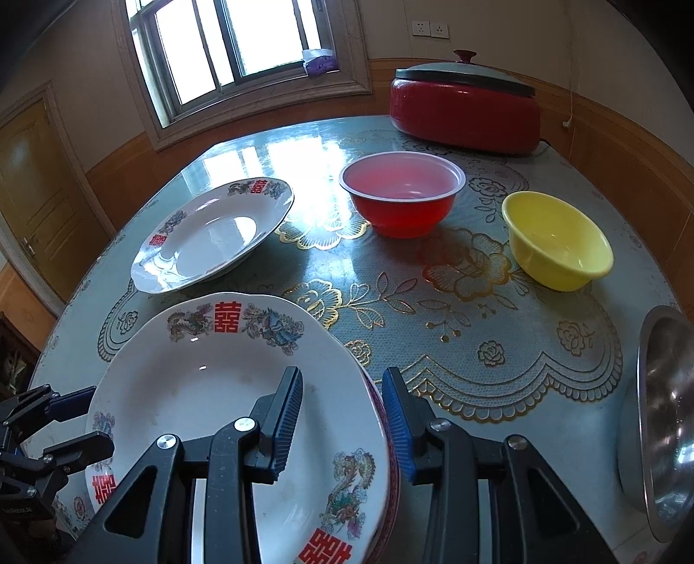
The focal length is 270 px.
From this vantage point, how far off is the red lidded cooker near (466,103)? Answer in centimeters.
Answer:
Approx. 31.2 cm.
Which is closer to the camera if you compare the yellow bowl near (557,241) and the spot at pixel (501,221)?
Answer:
The yellow bowl near (557,241).
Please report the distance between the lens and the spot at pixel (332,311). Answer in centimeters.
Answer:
Approx. 20.0 cm.
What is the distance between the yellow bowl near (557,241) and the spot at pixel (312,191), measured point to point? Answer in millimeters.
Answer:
Approx. 300 mm.
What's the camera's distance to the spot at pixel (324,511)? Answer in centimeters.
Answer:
Approx. 9.4 cm.
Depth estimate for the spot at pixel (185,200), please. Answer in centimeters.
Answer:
Approx. 42.2 cm.
